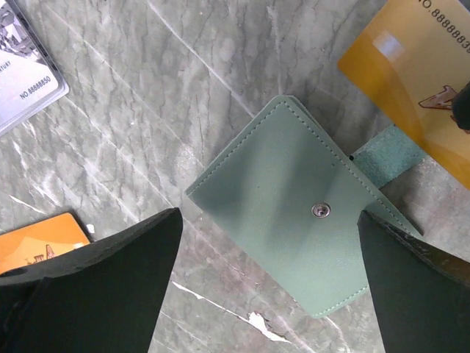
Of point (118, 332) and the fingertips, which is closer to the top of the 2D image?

the fingertips

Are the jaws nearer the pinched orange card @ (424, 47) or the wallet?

the wallet

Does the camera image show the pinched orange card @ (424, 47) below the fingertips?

no

